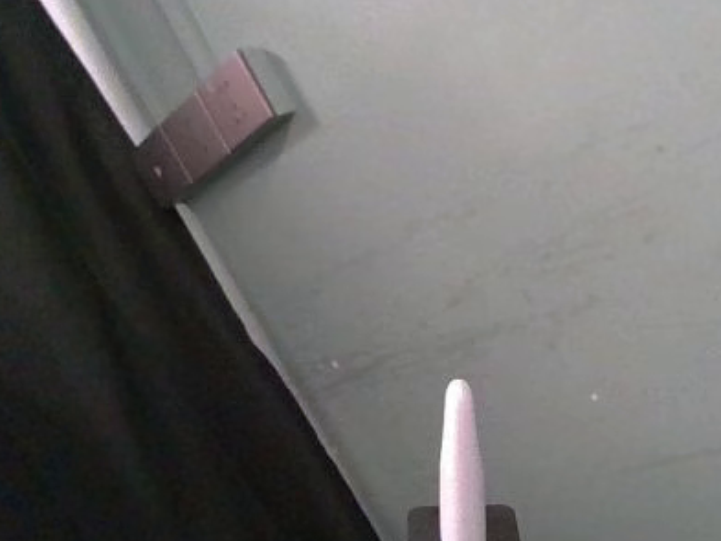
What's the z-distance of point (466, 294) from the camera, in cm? 80.6
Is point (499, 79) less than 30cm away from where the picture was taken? nope
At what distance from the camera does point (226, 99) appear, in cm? 85.8
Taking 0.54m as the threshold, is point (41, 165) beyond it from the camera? yep
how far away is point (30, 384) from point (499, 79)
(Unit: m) 0.668
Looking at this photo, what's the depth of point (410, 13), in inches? 28.6
